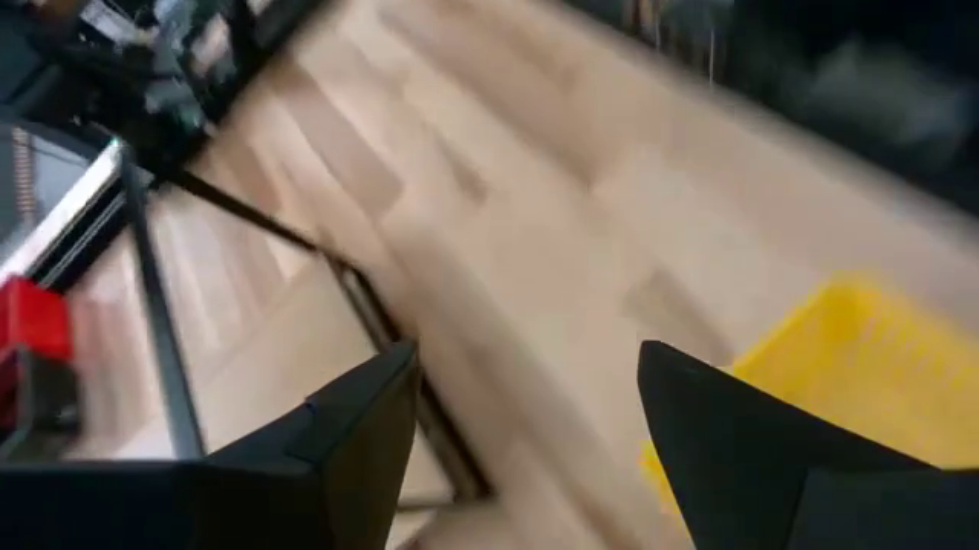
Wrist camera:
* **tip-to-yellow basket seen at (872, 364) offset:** 158 mm to the right, 55 mm down, 96 mm forward
